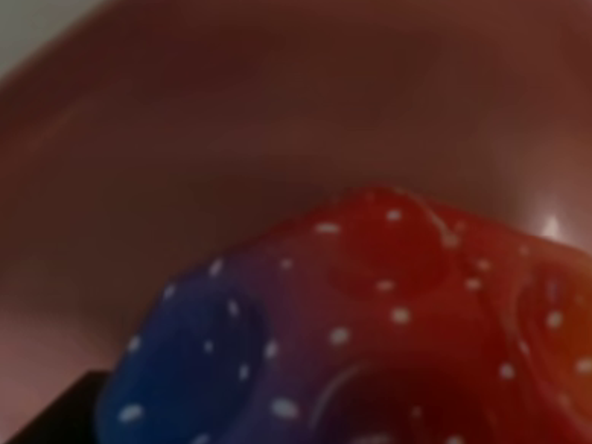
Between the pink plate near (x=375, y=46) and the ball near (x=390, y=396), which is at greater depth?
pink plate
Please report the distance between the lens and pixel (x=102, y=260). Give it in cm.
14.1
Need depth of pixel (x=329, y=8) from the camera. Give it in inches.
5.0
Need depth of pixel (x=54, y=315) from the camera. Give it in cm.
14.4
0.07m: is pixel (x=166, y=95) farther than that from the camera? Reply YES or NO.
YES.
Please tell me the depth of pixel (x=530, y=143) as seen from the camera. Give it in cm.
13.6
